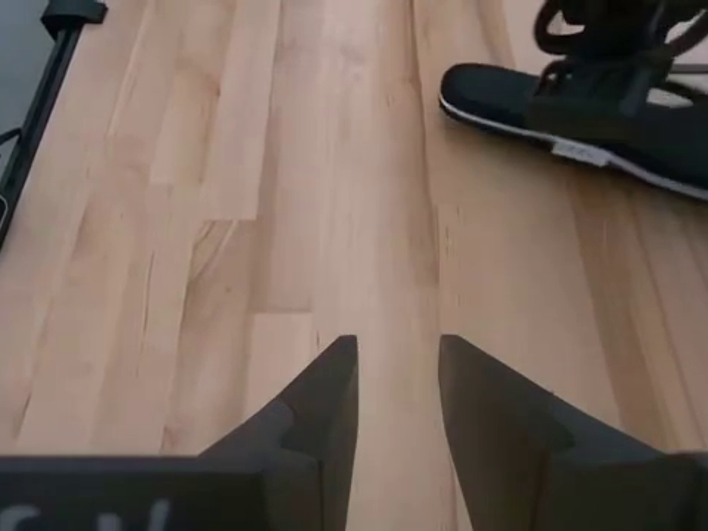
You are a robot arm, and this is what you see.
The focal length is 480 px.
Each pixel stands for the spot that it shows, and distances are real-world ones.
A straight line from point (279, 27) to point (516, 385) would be 19.3 inches long.
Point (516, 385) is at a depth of 3.1 inches.
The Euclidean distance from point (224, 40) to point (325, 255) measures 10.4 inches.
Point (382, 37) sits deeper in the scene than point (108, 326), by 5.3 inches.
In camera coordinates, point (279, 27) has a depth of 18.9 inches.
